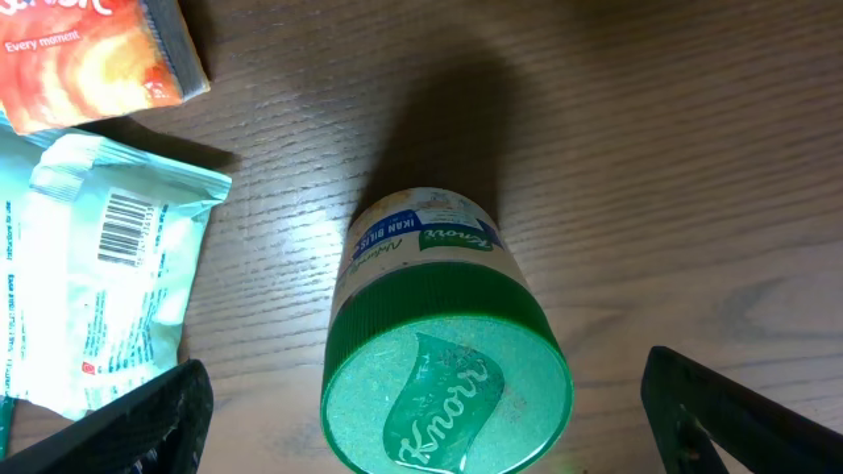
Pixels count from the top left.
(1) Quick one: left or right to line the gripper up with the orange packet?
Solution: left
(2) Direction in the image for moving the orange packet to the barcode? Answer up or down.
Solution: down
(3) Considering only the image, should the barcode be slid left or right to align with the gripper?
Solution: right
